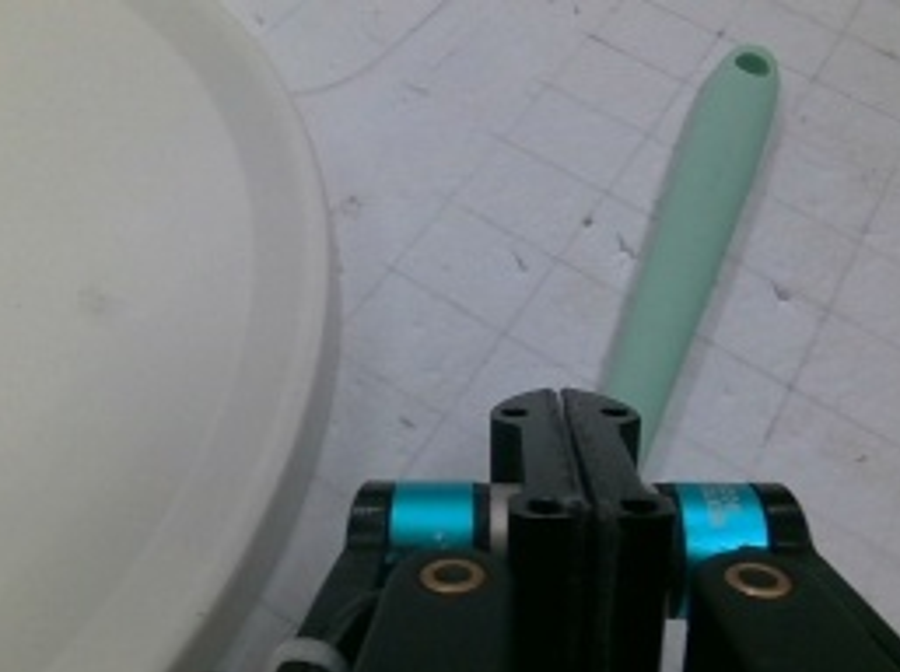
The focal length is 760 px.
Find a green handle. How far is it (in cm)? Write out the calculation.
Pixel: (688, 246)
Edge pixels: (646, 241), (723, 266)
Size in pixels = √((723 − 646)² + (266 − 241)²) = 81 px
Physical size ≈ 1.5 cm
Depth = focal length × physical size / size in pixels = 760 × 1.5 / 81 = 14.1 cm
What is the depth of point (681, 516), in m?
0.081
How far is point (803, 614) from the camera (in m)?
0.065
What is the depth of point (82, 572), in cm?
9.8
